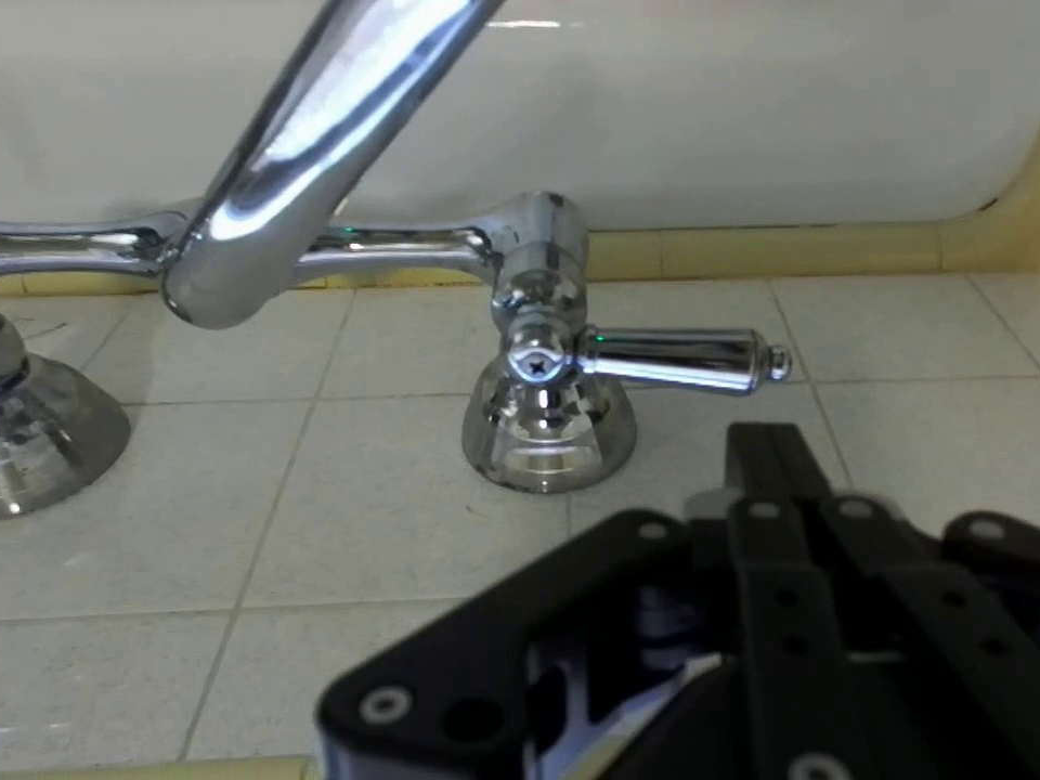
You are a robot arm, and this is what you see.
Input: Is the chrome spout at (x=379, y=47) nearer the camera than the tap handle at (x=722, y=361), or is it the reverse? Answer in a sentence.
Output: Of the tap handle at (x=722, y=361) and the chrome spout at (x=379, y=47), the one nearer the lens is the chrome spout.
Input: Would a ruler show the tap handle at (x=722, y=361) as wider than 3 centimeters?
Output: Nope.
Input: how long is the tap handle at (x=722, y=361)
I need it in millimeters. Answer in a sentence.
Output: End to end, the tap handle at (x=722, y=361) spans about 62 millimeters.
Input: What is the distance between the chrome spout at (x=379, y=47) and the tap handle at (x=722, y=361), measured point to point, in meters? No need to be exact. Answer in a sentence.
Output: The straight-line distance between the chrome spout at (x=379, y=47) and the tap handle at (x=722, y=361) is 0.12 meters.
